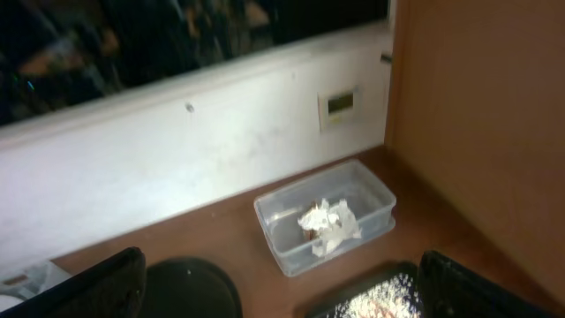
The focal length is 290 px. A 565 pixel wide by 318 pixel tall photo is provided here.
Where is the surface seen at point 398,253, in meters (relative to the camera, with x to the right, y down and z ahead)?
(0.286, 0.228, 0.686)

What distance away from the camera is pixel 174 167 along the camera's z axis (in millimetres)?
791

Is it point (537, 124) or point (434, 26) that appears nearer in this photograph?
point (537, 124)

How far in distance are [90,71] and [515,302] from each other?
0.770m

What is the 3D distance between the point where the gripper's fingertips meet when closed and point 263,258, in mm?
674

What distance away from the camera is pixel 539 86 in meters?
0.470

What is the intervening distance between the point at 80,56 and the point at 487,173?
92.0 centimetres

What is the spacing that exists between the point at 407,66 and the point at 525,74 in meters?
0.309

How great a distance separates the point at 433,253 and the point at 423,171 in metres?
0.848

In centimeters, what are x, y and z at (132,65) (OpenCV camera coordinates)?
(-33.5, -21.0, 64.9)

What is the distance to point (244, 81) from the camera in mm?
714

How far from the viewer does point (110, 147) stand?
27.54 inches

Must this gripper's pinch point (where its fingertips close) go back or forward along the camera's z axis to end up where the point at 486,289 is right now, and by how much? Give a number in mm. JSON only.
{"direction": "back", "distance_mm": 29}

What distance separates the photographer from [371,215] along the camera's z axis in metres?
0.667

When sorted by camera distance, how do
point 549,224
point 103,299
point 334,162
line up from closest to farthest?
point 103,299
point 549,224
point 334,162

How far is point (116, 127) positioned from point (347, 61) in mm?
609

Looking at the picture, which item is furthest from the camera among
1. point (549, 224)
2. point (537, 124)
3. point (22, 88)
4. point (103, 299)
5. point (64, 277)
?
point (64, 277)

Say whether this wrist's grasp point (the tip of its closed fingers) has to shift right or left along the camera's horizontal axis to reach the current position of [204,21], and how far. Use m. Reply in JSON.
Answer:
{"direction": "left", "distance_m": 0.170}

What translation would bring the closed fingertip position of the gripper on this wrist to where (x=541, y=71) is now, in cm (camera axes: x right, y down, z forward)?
(42.4, -17.4, 36.5)

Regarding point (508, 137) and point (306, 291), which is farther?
point (306, 291)

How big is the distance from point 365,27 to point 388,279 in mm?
642

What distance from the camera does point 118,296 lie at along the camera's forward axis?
80 mm

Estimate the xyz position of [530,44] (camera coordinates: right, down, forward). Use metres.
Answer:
(0.407, -0.184, 0.461)

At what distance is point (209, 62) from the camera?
0.700 meters

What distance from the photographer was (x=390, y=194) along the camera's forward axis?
2.282 feet

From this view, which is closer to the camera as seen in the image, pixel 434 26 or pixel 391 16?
pixel 434 26

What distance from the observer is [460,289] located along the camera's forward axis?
2.85 inches
